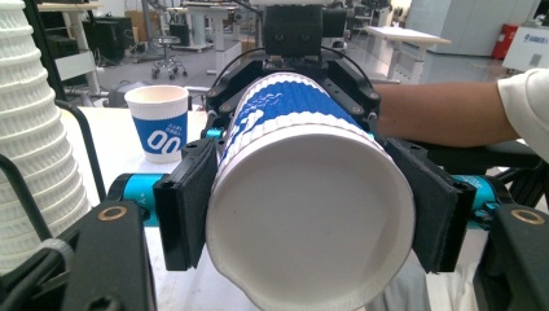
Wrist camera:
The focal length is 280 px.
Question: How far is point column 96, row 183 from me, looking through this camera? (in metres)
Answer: 0.248 m

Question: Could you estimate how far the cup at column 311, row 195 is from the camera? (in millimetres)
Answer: 76 mm

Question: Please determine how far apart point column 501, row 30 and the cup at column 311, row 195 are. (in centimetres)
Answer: 584.6 cm

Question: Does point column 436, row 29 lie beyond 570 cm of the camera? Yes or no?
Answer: no

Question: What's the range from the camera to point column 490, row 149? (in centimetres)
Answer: 36.9 cm

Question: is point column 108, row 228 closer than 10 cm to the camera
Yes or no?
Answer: yes

